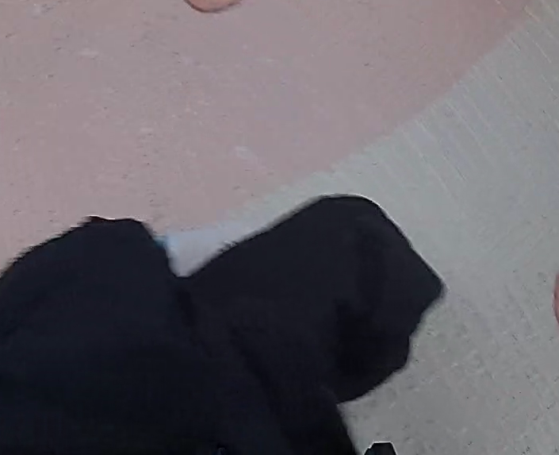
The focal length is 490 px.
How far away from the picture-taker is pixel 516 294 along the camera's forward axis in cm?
17.3

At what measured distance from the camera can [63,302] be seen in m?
0.109

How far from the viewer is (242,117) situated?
0.825ft

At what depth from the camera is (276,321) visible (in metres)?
0.118

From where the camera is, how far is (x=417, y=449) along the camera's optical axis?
147mm

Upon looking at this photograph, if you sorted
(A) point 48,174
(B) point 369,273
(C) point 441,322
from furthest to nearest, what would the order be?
(A) point 48,174, (C) point 441,322, (B) point 369,273

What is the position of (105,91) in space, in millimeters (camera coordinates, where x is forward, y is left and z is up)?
(267, 100, 83)

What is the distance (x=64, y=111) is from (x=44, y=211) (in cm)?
6.7

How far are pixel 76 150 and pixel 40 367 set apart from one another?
0.181 meters

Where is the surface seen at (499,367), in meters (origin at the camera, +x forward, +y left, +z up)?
(0.160, -0.081, -0.048)

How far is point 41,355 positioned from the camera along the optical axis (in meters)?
0.102

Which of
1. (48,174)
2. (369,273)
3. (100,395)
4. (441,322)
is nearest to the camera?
(100,395)

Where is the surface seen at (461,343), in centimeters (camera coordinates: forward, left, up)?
(16.4, -6.6, -4.0)

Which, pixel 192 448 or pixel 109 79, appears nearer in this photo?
pixel 192 448

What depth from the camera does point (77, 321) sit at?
106 millimetres

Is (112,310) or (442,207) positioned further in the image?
(442,207)

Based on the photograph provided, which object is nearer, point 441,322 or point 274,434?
point 274,434

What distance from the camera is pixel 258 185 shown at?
231 millimetres

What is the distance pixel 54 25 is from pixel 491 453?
31.6 cm

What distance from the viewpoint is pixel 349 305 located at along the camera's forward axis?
0.129 m

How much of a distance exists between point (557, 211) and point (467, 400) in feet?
0.308

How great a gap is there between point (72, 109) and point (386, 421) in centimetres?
23.7

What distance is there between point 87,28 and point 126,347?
0.239 m
